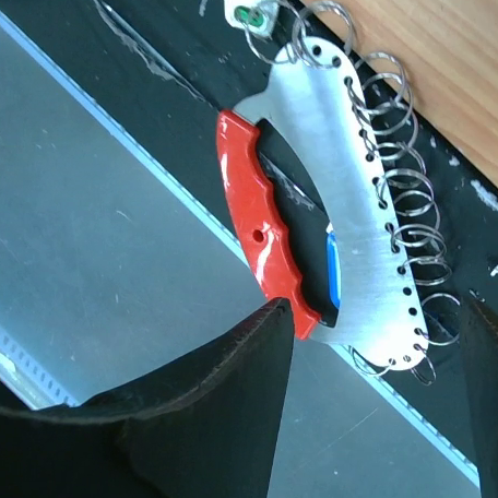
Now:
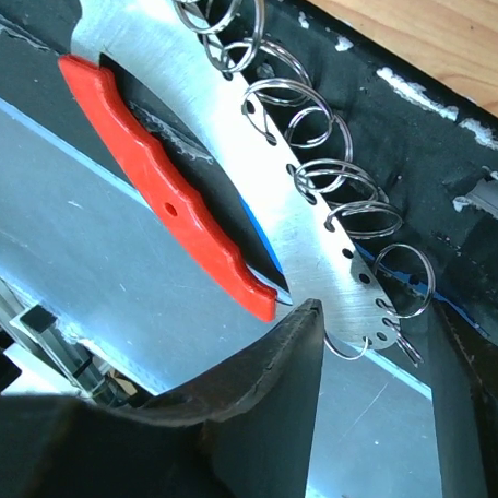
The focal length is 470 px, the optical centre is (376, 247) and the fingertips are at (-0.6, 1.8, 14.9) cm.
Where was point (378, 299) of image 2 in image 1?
[417, 328]
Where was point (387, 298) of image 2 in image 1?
[425, 328]
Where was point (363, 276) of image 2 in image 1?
[413, 309]
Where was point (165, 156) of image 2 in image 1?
[272, 196]
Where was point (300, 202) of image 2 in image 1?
[385, 250]
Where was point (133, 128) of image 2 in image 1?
[258, 172]
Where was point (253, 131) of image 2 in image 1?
[373, 197]
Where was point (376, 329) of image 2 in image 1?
[404, 352]
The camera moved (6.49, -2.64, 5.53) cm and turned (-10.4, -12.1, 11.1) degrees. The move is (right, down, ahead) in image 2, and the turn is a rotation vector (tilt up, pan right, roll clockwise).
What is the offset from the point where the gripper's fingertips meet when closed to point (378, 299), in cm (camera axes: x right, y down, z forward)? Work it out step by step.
Same point in image 1: (417, 328)
Lens distortion: small
Corrected for the turn = (417, 328) rotated by (10.4, 12.1, -11.1) degrees = (526, 224)
Shift in x = 526 - 378 = 148 px
Pixels from centre = 526 - 376 = 150 px
Depth = (focal length · move right - pixels from centre · move ahead) / shift = (470 · 6.49 - 150 · 5.53) / 148 = (3050.3 - 829.5) / 148 = 2220.8 / 148 = 15.0 cm
Right of the camera = (x - centre x) · depth / focal length = (378 - 376) · 15.0 / 470 = 0.1 cm
Down from the camera = (y - centre y) · depth / focal length = (299 - 247) · 15.0 / 470 = 1.7 cm
Offset = (right, down, depth) - fingertips = (0.1, 1.7, 15.0) - (-0.6, 1.8, 14.9) = (0.7, -0.1, 0.1) cm
Would the fingertips close on that exact spot? yes
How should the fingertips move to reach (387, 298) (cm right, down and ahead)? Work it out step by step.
Same point in image 1: (425, 328)
Lens distortion: small
Corrected for the turn = (425, 328) rotated by (10.4, 12.1, -11.1) degrees = (535, 223)
Shift in x = 535 - 387 = 148 px
Pixels from centre = 535 - 376 = 159 px
Depth = (focal length · move right - pixels from centre · move ahead) / shift = (470 · 6.49 - 159 · 5.53) / 148 = (3050.3 - 879.27) / 148 = 2171.03 / 148 = 14.7 cm
Right of the camera = (x - centre x) · depth / focal length = (387 - 376) · 14.7 / 470 = 0.3 cm
Down from the camera = (y - centre y) · depth / focal length = (298 - 247) · 14.7 / 470 = 1.6 cm
Offset = (right, down, depth) - fingertips = (0.3, 1.6, 14.7) - (-0.6, 1.8, 14.9) = (0.9, -0.2, -0.2) cm
Would the fingertips close on that exact spot? yes
